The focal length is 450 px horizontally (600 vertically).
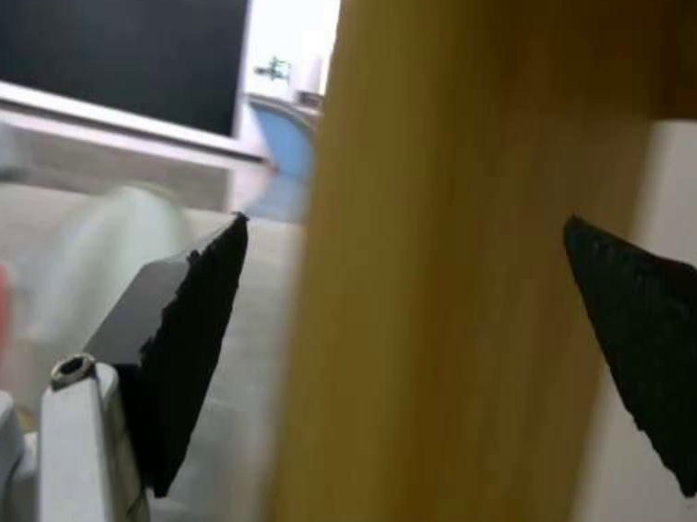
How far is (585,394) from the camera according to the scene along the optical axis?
448 mm

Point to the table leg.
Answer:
[469,260]

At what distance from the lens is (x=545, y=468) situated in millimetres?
429

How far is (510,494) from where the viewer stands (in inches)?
15.77

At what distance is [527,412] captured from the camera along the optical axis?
390 millimetres

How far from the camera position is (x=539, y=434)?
1.347 ft

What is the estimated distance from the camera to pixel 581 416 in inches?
17.77
